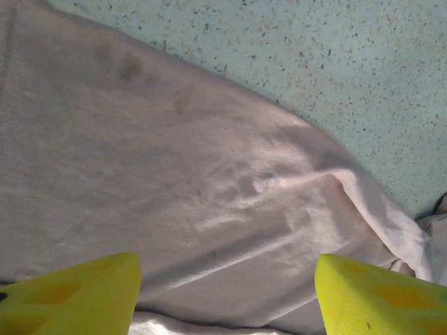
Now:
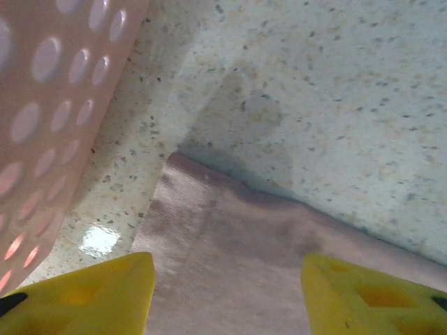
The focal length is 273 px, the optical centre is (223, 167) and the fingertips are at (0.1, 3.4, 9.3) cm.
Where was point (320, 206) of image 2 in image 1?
[132, 33]
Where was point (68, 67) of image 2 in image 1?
out of view
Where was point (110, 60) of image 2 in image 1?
out of view
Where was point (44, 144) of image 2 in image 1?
out of view
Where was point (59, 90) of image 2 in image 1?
out of view
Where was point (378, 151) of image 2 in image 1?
out of view
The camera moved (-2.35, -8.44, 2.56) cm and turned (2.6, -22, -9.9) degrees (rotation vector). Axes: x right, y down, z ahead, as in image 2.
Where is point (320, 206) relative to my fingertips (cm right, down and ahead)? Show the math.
Match in image 1: (132, 33)
Lens distortion: small
Corrected for the turn = (132, 33) rotated by (-2.6, 22, 9.9) degrees = (262, 48)
Shift in y = 48 - 206 = -158 px
Pixels from centre = 48 - 167 = -119 px
Depth = (focal length * move down - pixels from centre * move ahead) / shift = (273 * (-8.44) - (-119) * 2.56) / (-158) = (-2304.12 - (-304.64)) / (-158) = -1999.48 / (-158) = 12.7 cm
Right of the camera = (x - centre x) * depth / focal length = (320 - 223) * 12.7 / 273 = 4.5 cm
Down from the camera = (y - centre y) * depth / focal length = (206 - 167) * 12.7 / 273 = 1.8 cm
Offset = (right, down, depth) - fingertips = (4.5, 1.8, 12.7) - (0.1, 3.4, 9.3) = (4.4, -1.6, 3.4) cm
Would closing now pinch that exact spot? no
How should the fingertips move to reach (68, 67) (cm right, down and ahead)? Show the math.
Match in image 1: out of view, so can't triangulate
Depth by eye ~ 7.5 cm
Right of the camera = (x - centre x) * depth / focal length = (68 - 223) * 7.5 / 273 = -4.3 cm
Down from the camera = (y - centre y) * depth / focal length = (67 - 167) * 7.5 / 273 = -2.7 cm
Offset = (right, down, depth) - fingertips = (-4.3, -2.7, 7.5) - (0.1, 3.4, 9.3) = (-4.4, -6.1, -1.8) cm
Would closing now pinch that exact spot? no
